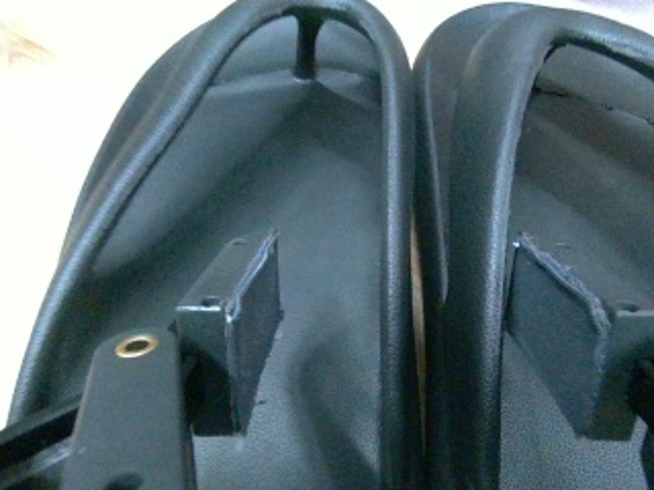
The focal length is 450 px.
Prompt: What depth would a depth sensor at the camera report for the point at (x=274, y=433) in cm? Leave out the unit.
Response: 12.6

Prompt: Please tell me the depth of the point at (x=375, y=103) as seen from the camera. (in cm) Leave out the unit.
Response: 18.5

Prompt: If you measured straight from the point at (x=375, y=103) to the point at (x=274, y=433) with a ruler, what would you get in cm? Leave out the unit.
Response: 13.2

Prompt: What distance is the point at (x=493, y=313) from the camera at in cm? Leave out the unit.
Response: 8.4

Prompt: Work out how far the point at (x=544, y=274) is from the camera's viewpoint. (in cm) Leave out the unit.
Response: 8.2

